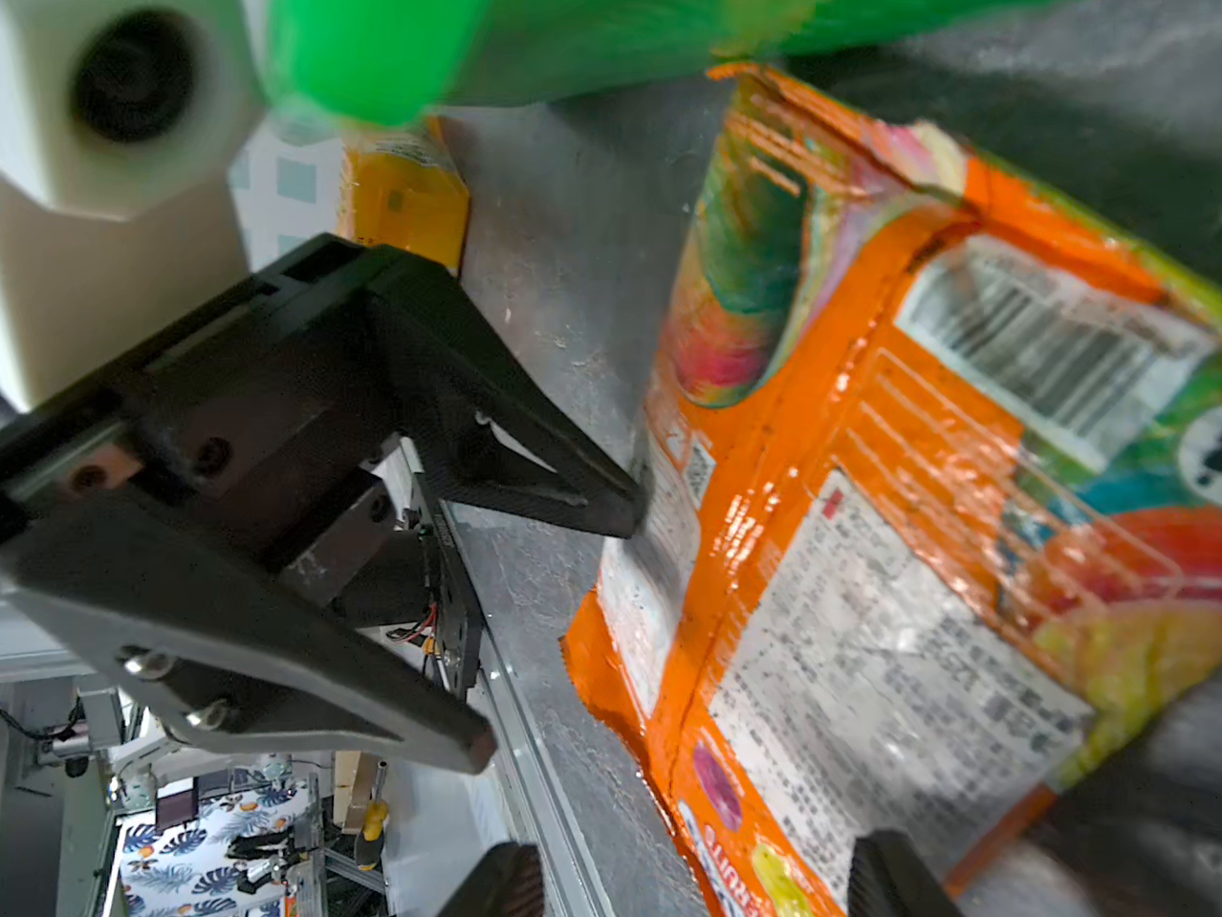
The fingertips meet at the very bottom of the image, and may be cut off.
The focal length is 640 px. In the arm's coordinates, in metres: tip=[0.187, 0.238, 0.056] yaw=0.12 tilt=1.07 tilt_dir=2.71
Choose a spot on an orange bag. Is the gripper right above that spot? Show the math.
Orange bag: pixel (998, 468)
Where the gripper would land: (847, 842)
Offset right in the picture ≈ 0.030 m
Offset up in the picture ≈ 0.058 m
Picture right, in the arm's axes = (cos(yaw), sin(yaw)) = (cos(0.12), sin(0.12)) = (0.993, 0.120)
Picture up, in the arm's axes = (-sin(yaw), cos(yaw)) = (-0.120, 0.993)
Move = offset right · picture right + offset up · picture up = 0.030 · (0.993, 0.120) + 0.058 · (-0.120, 0.993) = (0.023, 0.061) m
Target = tip + move = (0.187, 0.238) + (0.023, 0.061) = (0.210, 0.299) m
Length of the move = √(0.023² + 0.061²) = 0.065 m
Lined up (within 0.02 m)? 0.065 ≥ 0.02, so no
